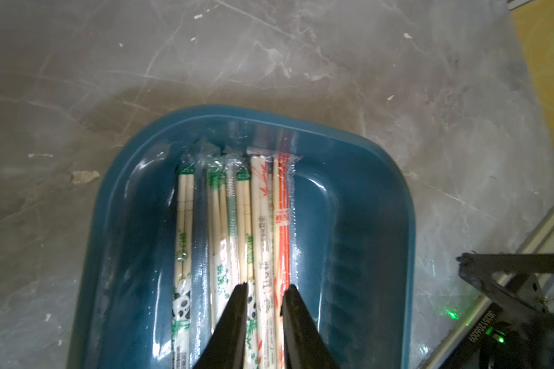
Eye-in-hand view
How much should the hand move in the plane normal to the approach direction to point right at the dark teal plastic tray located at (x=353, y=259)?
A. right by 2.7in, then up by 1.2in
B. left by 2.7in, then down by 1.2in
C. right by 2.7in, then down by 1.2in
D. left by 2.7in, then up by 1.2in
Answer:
C. right by 2.7in, then down by 1.2in
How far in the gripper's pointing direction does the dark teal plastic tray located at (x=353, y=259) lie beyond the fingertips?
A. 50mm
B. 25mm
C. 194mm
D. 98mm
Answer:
A. 50mm
